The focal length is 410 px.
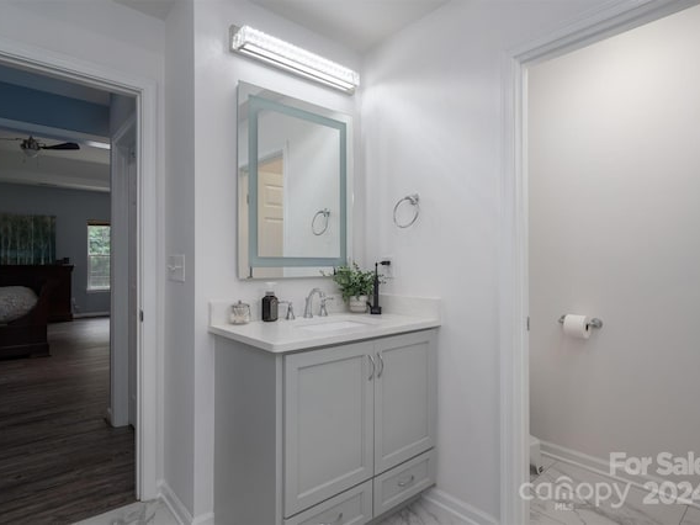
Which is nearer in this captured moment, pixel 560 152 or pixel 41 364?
pixel 560 152

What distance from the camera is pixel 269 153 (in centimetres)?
214

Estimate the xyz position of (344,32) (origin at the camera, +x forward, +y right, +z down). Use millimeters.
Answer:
(2357, -33, -1322)

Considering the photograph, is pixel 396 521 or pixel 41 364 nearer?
pixel 396 521

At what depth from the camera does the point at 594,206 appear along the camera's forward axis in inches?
95.8

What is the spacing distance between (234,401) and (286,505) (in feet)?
1.54

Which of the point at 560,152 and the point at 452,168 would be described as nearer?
the point at 452,168

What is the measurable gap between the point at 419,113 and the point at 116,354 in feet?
8.85

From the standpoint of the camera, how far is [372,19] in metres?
2.24

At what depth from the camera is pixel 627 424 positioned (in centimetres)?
230

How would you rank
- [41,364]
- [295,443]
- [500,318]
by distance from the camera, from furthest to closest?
[41,364] > [500,318] > [295,443]

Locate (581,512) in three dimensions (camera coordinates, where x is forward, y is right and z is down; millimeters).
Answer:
(2025, 1129, 1220)

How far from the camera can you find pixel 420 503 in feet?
6.92

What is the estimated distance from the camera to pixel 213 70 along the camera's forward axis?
1.96 meters

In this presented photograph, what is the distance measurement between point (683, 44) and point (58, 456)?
427 centimetres

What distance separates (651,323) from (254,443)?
2120 millimetres

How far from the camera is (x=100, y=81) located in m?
2.00

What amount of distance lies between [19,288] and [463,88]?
6.44 meters

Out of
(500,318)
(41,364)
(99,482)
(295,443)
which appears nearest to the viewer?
(295,443)

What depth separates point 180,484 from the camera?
1.98 metres

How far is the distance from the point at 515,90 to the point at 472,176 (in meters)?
0.41

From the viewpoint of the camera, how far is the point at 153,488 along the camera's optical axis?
83.5 inches

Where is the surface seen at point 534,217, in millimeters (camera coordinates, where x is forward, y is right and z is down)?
(2708, 1206, -295)
